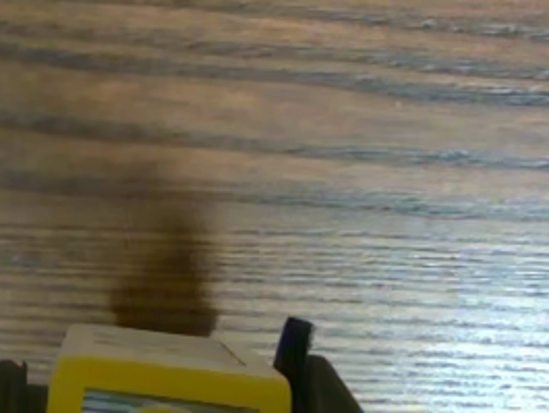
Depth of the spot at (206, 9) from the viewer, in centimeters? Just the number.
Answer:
10.8
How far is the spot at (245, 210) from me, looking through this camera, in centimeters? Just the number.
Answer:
11.7
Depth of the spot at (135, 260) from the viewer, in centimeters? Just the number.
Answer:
11.6
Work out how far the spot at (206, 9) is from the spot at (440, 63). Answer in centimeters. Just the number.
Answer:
3.9
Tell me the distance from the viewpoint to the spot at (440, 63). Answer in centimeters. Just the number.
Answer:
11.7
